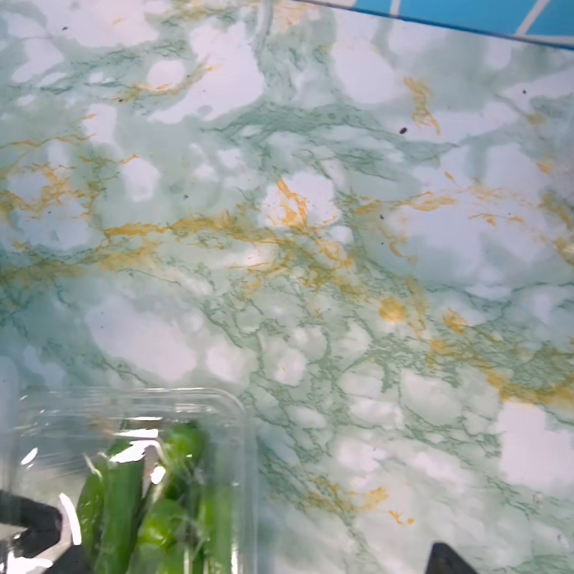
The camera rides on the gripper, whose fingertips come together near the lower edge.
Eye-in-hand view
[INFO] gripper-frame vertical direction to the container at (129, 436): Down.
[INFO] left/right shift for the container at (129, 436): 7 centimeters to the left.
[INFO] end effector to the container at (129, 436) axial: 14 centimeters.
